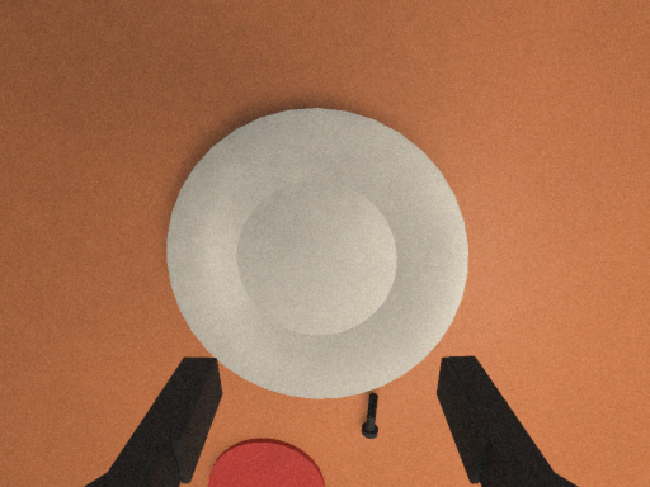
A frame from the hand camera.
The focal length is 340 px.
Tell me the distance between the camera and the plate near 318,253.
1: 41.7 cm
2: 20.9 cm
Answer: 2
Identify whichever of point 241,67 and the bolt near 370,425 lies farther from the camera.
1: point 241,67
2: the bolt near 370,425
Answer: 2
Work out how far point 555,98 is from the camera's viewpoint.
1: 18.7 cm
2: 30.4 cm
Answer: 1
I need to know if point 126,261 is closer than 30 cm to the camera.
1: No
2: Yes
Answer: 2
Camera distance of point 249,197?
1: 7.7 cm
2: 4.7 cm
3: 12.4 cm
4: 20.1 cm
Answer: 4
